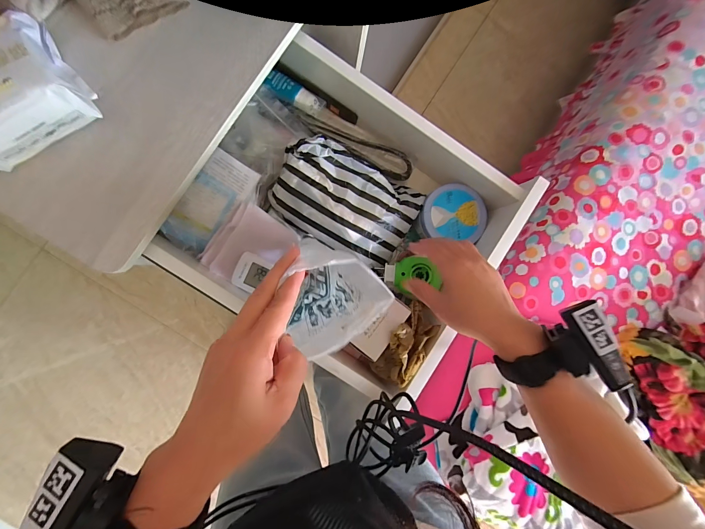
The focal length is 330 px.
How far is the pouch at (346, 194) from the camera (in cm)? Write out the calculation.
Edge pixels: (283, 156), (408, 232)
True size: about 20.2 cm
Size in pixels = sqrt((408 - 283)^2 + (232 - 156)^2) = 146 px
Depth = focal length * true size / size in pixels = 330 * 20.2 / 146 = 45.7 cm
